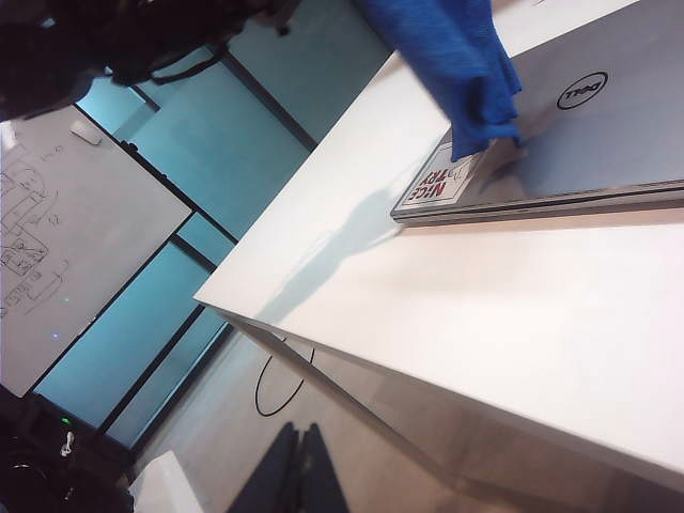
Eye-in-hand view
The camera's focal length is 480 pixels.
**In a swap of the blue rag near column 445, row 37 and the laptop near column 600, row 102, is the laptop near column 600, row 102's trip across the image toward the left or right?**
left

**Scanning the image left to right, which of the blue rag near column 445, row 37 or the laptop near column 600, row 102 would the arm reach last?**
the laptop

